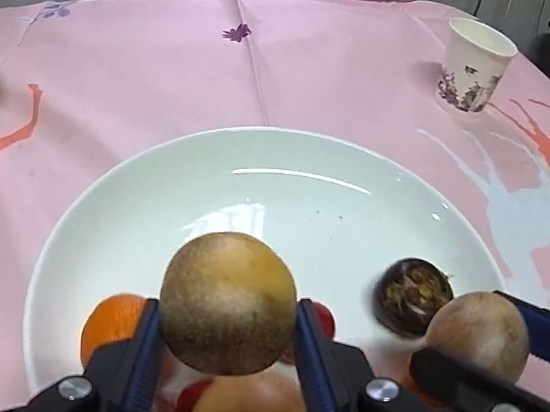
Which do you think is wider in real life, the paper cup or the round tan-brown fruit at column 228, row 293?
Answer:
the paper cup
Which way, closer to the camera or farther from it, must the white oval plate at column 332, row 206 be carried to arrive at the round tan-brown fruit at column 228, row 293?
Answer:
closer
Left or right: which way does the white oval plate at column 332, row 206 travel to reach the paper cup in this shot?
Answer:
right
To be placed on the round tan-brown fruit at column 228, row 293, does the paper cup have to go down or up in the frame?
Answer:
down
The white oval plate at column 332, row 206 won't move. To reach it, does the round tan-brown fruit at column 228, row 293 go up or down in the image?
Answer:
up
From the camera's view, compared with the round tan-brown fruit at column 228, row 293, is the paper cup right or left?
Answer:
right
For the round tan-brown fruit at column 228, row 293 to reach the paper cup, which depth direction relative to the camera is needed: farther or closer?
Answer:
farther
